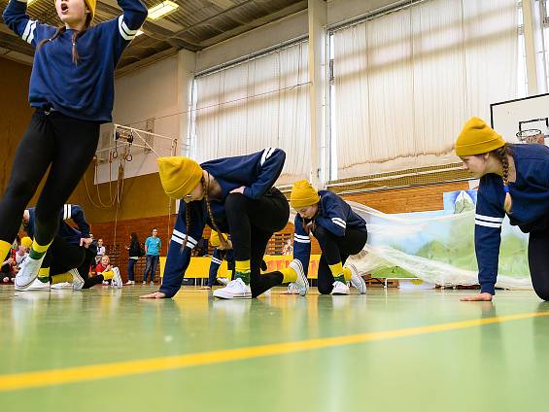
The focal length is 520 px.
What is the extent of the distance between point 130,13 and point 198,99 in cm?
1332

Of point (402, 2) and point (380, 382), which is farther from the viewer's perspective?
point (402, 2)

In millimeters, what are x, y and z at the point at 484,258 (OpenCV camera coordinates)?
(1176, 297, 2865)

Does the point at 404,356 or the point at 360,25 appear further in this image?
the point at 360,25

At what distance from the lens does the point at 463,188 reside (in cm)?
1007

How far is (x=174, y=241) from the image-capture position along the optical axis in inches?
131

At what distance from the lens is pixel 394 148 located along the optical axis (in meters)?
11.2

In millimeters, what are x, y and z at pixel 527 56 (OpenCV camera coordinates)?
(4692, -2771, 9326)

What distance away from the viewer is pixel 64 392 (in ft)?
1.92

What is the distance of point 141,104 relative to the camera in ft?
55.7

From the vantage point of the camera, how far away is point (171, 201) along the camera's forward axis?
48.2 feet

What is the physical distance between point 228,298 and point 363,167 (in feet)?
29.5

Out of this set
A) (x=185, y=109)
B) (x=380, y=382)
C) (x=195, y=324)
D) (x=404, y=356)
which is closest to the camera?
(x=380, y=382)

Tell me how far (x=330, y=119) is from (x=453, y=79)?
3130 millimetres

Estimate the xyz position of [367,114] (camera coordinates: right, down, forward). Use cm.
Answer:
(213, -209, 1172)

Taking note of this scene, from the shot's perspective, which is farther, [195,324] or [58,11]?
[58,11]

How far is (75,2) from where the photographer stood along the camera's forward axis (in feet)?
9.27

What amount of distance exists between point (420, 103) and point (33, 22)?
9.11 meters

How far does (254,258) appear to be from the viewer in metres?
3.58

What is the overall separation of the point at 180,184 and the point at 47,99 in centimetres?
80

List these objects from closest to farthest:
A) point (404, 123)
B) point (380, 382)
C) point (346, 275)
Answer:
point (380, 382)
point (346, 275)
point (404, 123)

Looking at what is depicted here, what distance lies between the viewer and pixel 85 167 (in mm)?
2953

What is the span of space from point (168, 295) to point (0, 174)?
1496cm
